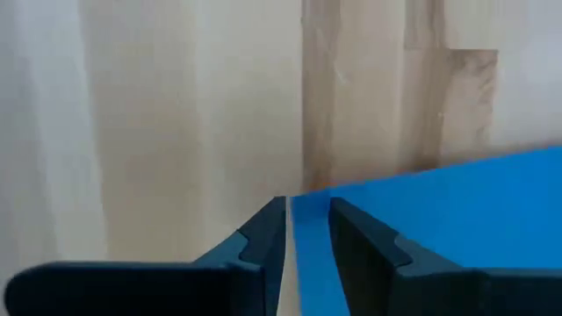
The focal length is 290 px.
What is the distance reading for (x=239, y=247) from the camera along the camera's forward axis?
0.215 feet

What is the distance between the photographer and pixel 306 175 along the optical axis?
0.129 m

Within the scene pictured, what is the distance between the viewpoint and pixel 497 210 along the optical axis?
0.130 meters

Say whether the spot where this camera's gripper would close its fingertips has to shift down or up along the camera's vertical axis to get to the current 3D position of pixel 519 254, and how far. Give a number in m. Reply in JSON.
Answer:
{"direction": "down", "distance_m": 0.025}

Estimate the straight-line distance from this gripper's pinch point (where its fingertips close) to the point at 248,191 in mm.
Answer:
32

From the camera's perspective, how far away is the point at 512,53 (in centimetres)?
13.0

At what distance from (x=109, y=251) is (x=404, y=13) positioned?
168 millimetres

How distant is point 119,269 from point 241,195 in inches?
3.67

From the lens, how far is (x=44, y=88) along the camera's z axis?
11.5cm

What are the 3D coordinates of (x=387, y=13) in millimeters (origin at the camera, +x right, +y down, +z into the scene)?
(46, -65, 124)

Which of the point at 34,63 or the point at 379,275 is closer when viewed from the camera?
the point at 379,275

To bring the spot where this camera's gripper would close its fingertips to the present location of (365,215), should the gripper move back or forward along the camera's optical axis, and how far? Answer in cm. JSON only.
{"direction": "back", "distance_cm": 2.3}

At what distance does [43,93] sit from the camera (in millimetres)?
116

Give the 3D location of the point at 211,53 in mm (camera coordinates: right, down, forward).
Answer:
(-30, -45, 119)

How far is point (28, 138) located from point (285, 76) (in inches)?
4.36

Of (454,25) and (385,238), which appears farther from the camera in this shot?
(454,25)

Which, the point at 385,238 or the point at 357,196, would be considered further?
the point at 357,196

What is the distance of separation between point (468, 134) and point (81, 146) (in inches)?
6.84

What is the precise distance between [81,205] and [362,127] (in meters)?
0.128

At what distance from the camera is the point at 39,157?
118 millimetres

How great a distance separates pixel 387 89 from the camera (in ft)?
0.418

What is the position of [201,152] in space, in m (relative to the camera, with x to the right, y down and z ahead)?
(-0.036, -0.004, 0.124)

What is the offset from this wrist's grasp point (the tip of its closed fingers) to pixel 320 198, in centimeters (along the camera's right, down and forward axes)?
(0.5, -0.3, 1.1)

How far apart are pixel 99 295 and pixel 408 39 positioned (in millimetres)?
139

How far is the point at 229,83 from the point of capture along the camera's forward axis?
122 millimetres
